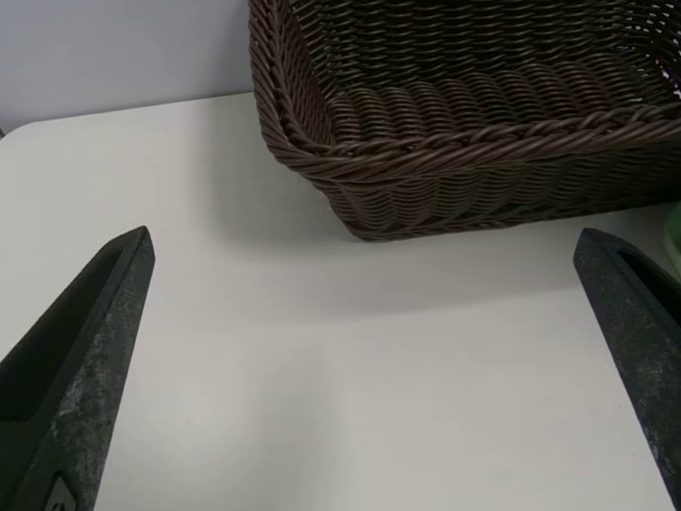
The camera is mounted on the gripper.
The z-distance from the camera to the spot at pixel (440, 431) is 26.7 centimeters.
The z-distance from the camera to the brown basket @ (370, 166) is 23.8 centimeters.
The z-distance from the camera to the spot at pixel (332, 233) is 34.2 centimeters.
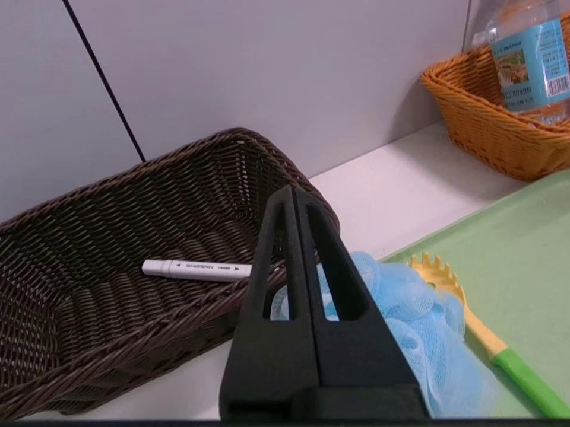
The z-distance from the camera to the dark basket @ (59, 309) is 37.5 centimeters.
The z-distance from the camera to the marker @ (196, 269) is 37.2 centimeters.
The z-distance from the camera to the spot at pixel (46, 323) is 35.4 centimeters.
